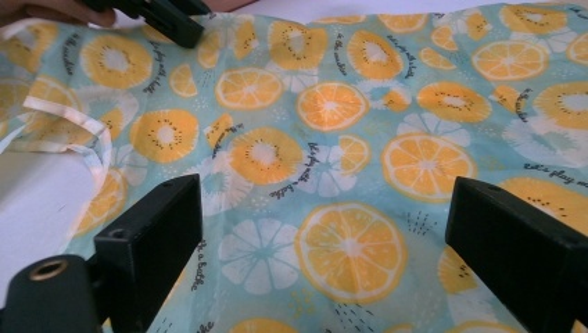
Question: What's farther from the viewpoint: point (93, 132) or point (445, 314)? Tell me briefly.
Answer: Point (93, 132), by depth.

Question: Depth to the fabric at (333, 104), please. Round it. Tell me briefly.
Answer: I'd say 0.21 m.

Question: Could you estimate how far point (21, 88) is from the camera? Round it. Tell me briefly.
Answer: Its depth is about 0.21 m.

